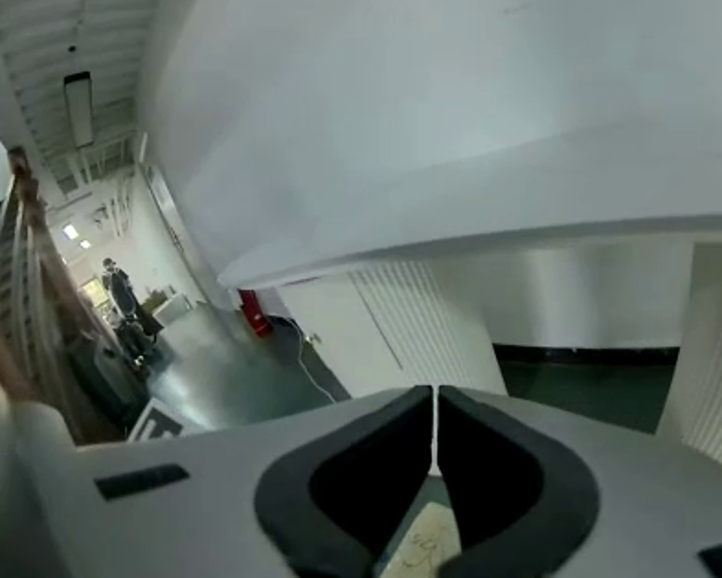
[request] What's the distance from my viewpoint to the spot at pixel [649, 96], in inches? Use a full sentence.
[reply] The spot at pixel [649, 96] lies at roughly 10.8 inches from the camera.
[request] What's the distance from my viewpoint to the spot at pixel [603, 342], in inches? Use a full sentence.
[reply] The spot at pixel [603, 342] lies at roughly 25.5 inches from the camera.
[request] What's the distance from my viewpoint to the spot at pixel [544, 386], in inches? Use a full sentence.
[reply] The spot at pixel [544, 386] lies at roughly 30.0 inches from the camera.
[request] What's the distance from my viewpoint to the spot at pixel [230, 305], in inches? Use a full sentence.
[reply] The spot at pixel [230, 305] lies at roughly 118.0 inches from the camera.
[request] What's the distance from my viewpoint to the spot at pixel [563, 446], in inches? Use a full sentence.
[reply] The spot at pixel [563, 446] lies at roughly 2.3 inches from the camera.
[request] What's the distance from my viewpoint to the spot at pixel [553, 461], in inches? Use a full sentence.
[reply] The spot at pixel [553, 461] lies at roughly 2.1 inches from the camera.
